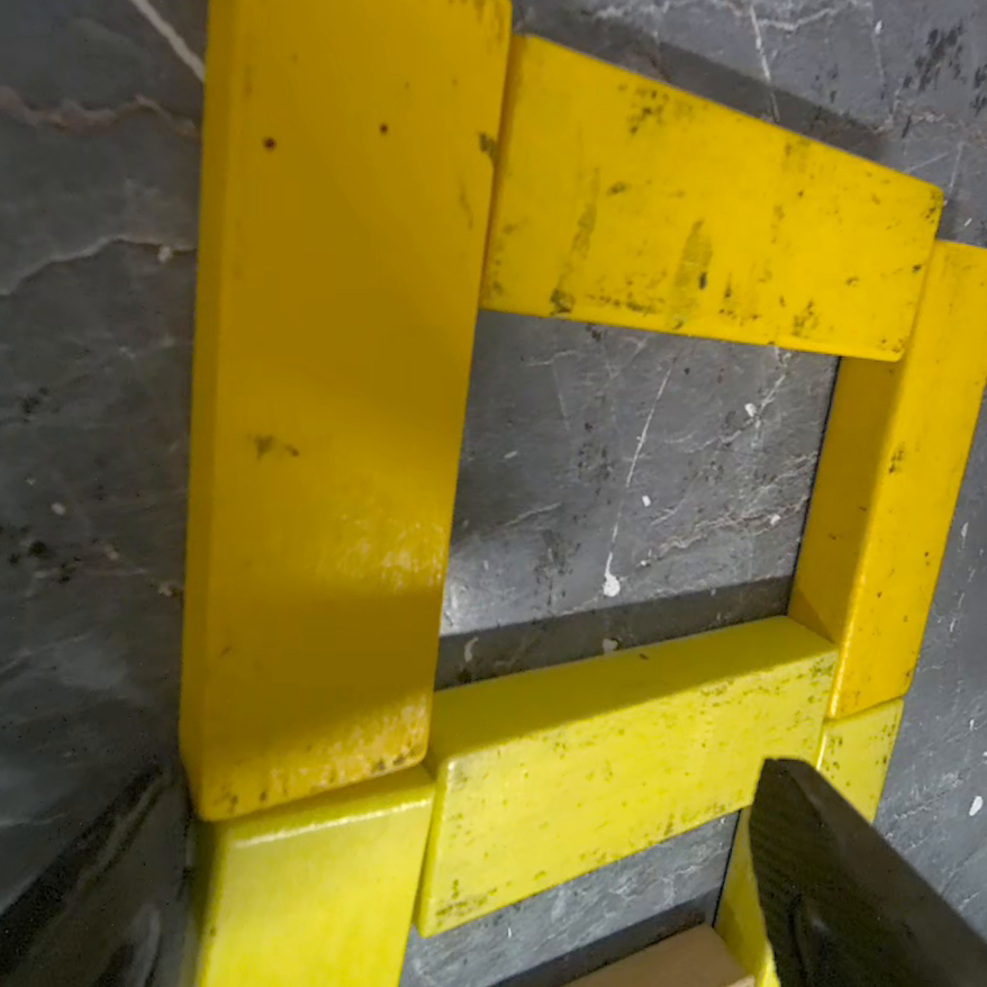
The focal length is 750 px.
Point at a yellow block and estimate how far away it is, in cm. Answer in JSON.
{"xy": [355, 42], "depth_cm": 7.5}
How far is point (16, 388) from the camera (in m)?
0.080
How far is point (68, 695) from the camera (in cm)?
8.9
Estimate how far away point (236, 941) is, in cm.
9.0
